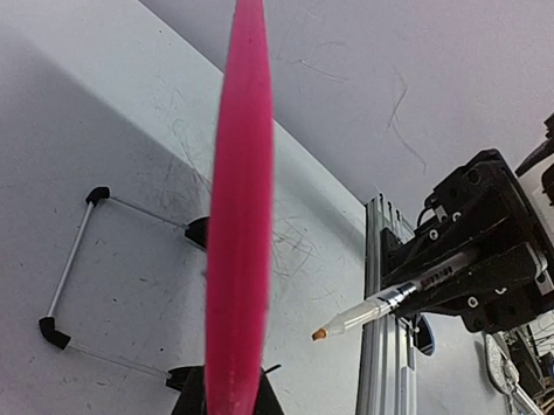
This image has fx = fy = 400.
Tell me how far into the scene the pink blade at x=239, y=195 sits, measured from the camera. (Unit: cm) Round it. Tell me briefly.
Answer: The pink blade at x=239, y=195 lies at roughly 5 centimetres from the camera.
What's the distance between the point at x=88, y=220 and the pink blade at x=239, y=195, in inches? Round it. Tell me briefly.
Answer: Going straight from the point at x=88, y=220 to the pink blade at x=239, y=195 covers 12 inches.
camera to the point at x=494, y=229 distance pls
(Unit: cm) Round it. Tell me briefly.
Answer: The point at x=494, y=229 is at a depth of 19 centimetres.
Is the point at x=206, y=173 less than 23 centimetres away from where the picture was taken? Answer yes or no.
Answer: No
